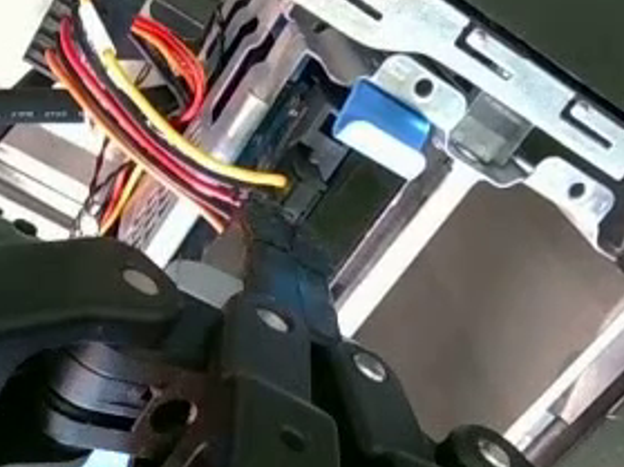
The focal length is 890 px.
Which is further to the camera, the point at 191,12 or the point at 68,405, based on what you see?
the point at 191,12

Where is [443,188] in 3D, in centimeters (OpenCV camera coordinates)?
(2.4, -0.8, 17.1)

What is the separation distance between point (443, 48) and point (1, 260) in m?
0.08

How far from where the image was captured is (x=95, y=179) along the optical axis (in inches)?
11.60

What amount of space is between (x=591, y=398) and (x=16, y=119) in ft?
0.44

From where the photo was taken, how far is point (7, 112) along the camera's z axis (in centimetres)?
19.0

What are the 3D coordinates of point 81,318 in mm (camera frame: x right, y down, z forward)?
(-26, 10, 100)

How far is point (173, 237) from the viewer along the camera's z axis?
176 mm

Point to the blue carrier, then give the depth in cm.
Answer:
(385,128), 15.8 cm

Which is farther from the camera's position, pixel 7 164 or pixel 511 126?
pixel 7 164

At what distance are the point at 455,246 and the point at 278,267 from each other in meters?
0.15

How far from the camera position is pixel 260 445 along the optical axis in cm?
8.7

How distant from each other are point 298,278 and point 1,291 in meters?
0.06

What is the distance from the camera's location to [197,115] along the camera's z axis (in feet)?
0.69

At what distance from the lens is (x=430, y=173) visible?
0.18 meters

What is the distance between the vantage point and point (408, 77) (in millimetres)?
156

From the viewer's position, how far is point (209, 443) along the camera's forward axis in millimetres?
91

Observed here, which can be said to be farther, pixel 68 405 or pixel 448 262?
pixel 448 262
